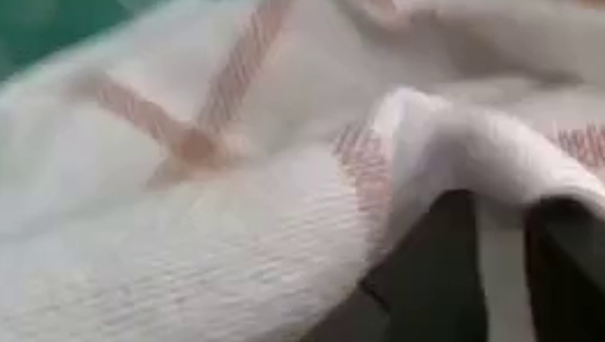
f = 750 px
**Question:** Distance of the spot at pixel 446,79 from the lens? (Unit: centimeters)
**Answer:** The depth is 13.5 cm.

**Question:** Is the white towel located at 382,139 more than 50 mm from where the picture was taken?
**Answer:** yes

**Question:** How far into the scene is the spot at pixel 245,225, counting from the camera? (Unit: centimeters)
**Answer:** It's roughly 10.4 cm from the lens.

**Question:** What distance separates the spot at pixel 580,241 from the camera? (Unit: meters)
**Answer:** Depth: 0.085 m.

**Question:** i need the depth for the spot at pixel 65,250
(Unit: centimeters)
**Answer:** Close to 10.9 cm.

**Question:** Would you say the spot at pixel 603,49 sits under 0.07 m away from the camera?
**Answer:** no

